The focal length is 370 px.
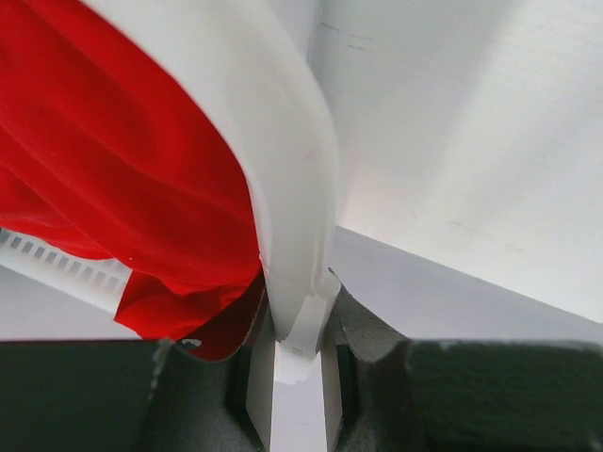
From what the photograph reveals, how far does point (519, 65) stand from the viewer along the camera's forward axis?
129 mm

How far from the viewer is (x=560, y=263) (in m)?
0.21

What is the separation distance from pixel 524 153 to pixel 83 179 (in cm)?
19.9

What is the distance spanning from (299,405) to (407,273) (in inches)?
5.12

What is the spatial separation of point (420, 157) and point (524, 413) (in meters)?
0.17

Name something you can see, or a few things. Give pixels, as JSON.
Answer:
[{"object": "red t-shirt", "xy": [113, 160]}]

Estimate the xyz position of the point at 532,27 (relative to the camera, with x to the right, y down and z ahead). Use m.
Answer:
(0.074, -0.066, 0.118)

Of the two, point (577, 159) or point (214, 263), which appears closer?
point (577, 159)

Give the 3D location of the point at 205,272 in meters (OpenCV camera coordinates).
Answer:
(-0.054, 0.022, 0.203)

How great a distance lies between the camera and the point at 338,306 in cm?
10.0

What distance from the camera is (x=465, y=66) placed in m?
0.14

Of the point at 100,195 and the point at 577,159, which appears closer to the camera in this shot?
the point at 577,159

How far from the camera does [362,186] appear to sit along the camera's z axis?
0.22 meters

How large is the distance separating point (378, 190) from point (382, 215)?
2.4 cm

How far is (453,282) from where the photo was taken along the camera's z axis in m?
0.28

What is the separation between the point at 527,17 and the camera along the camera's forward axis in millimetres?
116

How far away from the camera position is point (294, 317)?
121mm
